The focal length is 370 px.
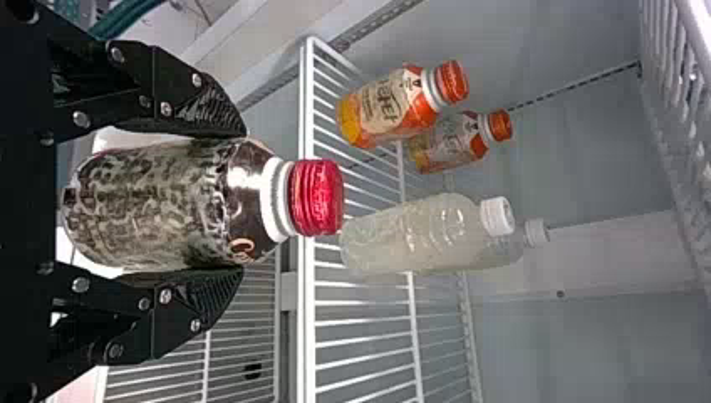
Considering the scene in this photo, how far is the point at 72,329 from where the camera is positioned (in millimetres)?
107

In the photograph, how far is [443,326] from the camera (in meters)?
0.524

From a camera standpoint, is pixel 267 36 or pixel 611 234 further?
pixel 611 234

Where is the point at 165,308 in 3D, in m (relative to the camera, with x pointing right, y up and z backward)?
(-0.068, -0.038, -0.126)

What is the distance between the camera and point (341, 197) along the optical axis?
0.614ft

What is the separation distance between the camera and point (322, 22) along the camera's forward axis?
38.3 centimetres

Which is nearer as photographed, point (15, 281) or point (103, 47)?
point (15, 281)

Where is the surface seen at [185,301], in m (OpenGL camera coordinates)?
(-0.066, -0.038, -0.136)

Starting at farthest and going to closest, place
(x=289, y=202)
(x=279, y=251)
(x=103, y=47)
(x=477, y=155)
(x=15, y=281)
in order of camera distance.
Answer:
1. (x=279, y=251)
2. (x=477, y=155)
3. (x=289, y=202)
4. (x=103, y=47)
5. (x=15, y=281)

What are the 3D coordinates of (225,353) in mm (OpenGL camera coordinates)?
(-267, -303, -714)

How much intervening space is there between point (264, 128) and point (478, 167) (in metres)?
0.355

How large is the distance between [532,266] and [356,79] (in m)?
0.355

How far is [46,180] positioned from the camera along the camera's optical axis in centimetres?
8.6

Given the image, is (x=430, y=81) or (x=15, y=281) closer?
(x=15, y=281)

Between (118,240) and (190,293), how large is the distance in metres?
0.065

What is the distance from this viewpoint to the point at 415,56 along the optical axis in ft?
1.443

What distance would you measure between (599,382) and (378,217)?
1.215 ft

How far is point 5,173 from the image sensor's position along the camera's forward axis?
0.078 meters

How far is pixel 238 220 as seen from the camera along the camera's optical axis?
0.162 meters

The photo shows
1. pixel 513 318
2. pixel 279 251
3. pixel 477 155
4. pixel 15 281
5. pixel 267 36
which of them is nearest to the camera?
pixel 15 281

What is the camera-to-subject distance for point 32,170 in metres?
0.083

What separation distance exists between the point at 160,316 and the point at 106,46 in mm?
87

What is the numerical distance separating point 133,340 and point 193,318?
27mm
